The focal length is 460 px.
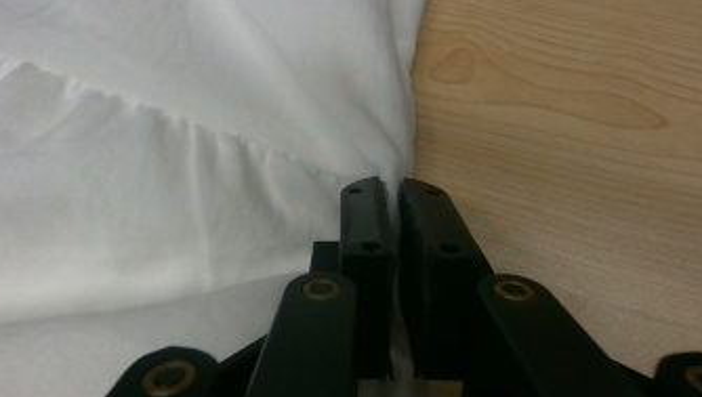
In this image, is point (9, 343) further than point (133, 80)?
No

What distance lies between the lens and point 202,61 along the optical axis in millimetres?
147

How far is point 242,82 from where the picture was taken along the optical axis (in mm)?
137

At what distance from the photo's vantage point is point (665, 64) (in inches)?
5.29

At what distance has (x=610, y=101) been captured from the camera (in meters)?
0.130

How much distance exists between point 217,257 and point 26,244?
0.178 feet

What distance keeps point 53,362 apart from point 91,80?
0.100 meters

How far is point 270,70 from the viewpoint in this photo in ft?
0.443

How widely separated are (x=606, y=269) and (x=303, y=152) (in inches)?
3.16

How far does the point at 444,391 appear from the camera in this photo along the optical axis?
0.086 metres

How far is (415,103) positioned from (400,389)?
7.7 centimetres

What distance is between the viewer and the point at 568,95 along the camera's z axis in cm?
13.2

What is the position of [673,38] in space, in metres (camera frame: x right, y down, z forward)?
(0.097, -0.048, 0.138)

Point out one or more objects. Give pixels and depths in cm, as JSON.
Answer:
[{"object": "white cloth", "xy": [139, 158], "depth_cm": 12.8}]

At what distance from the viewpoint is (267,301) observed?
0.097 m

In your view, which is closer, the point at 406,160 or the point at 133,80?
the point at 406,160

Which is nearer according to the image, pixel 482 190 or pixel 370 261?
pixel 370 261

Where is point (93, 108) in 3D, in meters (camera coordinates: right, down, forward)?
(-0.084, -0.030, 0.148)
